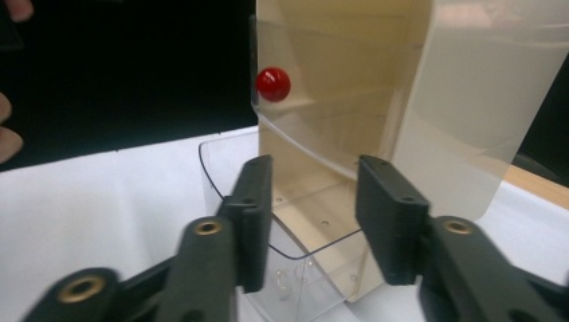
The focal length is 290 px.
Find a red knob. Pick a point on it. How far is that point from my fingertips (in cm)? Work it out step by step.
Where the fingertips would meet: pixel (307, 178), depth ≈ 11.2 cm
Red knob: pixel (273, 81), depth ≈ 13.9 cm
Forward = object depth - fingertip depth = 13.9 - 11.2 = 2.7 cm
Right of the fingertips ≈ -1.4 cm
Down from the fingertips ≈ -4.5 cm
Distance = √(forward² + right² + down²) = √(2.7² + (-1.4)² + (-4.5)²) = 5.4 cm
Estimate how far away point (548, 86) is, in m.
0.191
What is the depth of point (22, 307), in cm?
17.8
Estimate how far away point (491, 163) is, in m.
0.198
